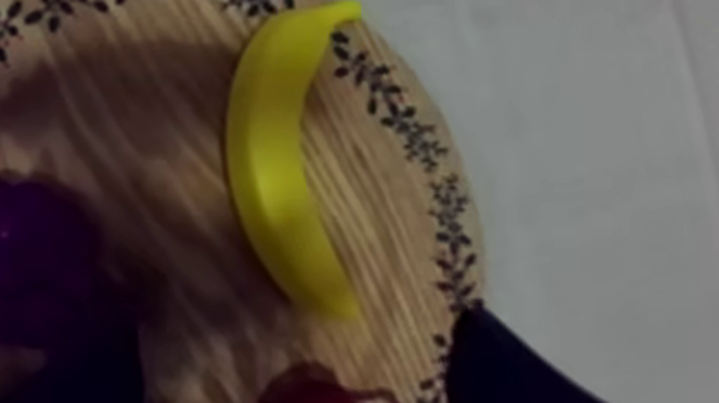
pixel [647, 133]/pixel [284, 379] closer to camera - Pixel [284, 379].
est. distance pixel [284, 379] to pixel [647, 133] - 0.281 m.
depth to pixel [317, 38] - 0.286 m.
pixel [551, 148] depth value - 0.373 m.
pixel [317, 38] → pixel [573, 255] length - 0.196 m.
